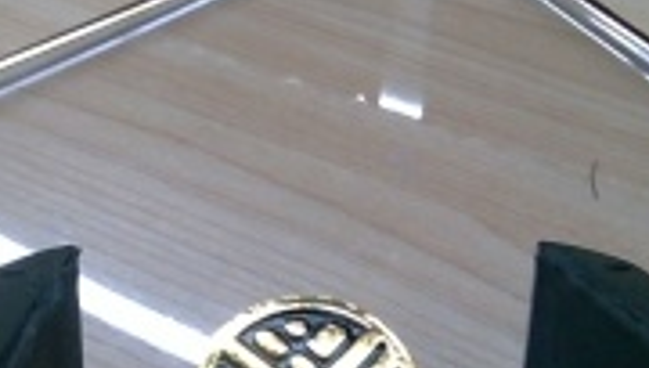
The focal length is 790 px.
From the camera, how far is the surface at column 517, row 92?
Approx. 19.4 cm
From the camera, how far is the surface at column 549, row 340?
Approx. 9.5 cm
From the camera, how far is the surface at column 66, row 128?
Approx. 18.4 cm
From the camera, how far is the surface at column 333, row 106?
Approx. 19.0 cm
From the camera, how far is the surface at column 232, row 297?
Approx. 15.5 cm
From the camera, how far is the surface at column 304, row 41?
Approx. 20.5 cm
